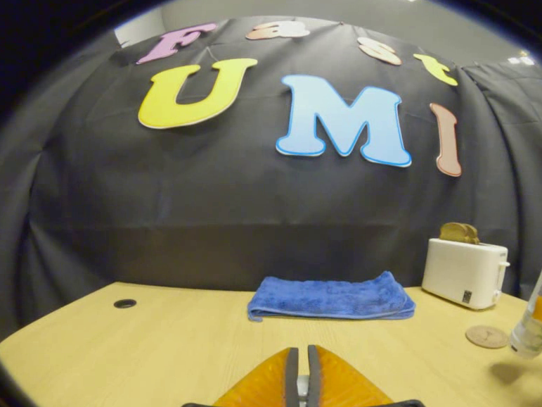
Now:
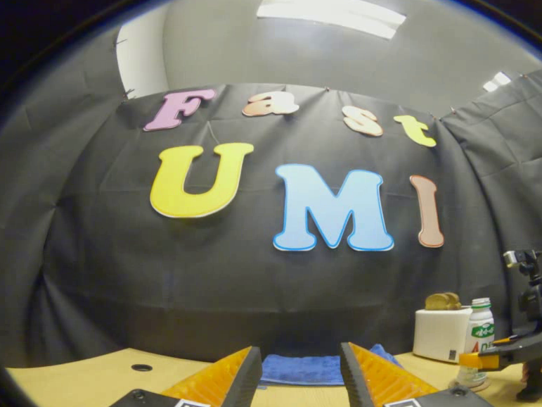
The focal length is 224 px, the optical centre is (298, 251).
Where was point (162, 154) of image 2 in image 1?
[155, 77]
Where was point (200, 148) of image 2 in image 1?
[197, 66]
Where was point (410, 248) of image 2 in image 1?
[427, 171]
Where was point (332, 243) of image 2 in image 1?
[344, 150]
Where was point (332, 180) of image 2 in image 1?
[345, 93]
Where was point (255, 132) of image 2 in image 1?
[259, 51]
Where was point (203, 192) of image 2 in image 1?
[198, 101]
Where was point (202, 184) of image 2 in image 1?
[197, 94]
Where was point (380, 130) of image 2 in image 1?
[399, 61]
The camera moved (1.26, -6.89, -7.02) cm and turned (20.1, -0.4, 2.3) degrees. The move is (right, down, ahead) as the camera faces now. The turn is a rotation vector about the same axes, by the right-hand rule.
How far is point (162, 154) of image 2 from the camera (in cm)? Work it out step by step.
In image 1: (155, 77)
Lens distortion: too large to triangulate
Depth ~ 68.0 cm
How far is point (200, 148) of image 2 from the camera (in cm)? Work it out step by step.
In image 1: (197, 66)
Lens distortion: too large to triangulate
Depth ~ 70.3 cm
